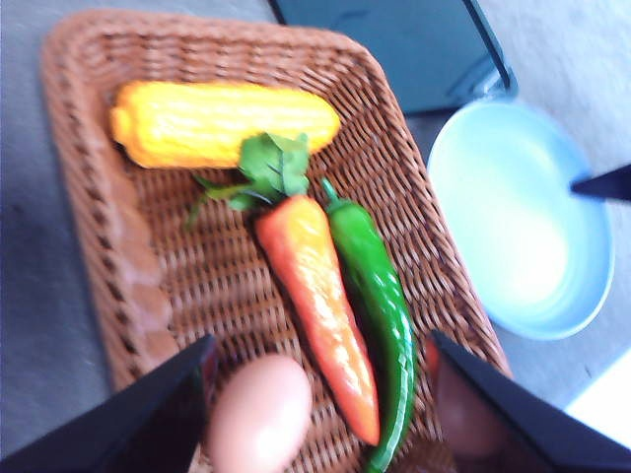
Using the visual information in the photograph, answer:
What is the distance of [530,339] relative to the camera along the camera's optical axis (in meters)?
0.372

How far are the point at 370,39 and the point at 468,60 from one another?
12.7 centimetres

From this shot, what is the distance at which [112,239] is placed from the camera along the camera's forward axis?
17.8cm

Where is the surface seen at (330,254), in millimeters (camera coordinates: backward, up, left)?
(-249, -11, -2)

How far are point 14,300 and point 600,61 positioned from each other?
74.1cm

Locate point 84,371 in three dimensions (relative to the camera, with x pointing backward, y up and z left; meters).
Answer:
(-0.214, -0.065, 0.116)

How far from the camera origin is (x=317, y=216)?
0.808 ft

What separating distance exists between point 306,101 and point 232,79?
4.8cm

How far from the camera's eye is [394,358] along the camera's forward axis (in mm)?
261

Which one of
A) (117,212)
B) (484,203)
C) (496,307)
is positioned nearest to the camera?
(117,212)

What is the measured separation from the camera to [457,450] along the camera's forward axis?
0.105 metres

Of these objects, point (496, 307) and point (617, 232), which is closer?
point (496, 307)

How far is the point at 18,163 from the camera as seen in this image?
231 millimetres

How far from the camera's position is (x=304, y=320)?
245 millimetres

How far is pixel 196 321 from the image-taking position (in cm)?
23.6

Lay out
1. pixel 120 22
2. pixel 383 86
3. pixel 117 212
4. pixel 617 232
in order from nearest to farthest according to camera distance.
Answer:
pixel 117 212
pixel 120 22
pixel 383 86
pixel 617 232

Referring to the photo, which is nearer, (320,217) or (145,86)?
(145,86)

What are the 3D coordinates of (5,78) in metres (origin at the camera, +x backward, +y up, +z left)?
(-0.242, 0.085, 0.174)

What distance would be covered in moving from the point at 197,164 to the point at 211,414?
126 millimetres

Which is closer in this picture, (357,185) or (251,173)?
(251,173)

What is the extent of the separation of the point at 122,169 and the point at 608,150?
0.564 metres

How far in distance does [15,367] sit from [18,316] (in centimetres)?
2.3

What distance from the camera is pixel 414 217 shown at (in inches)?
11.06
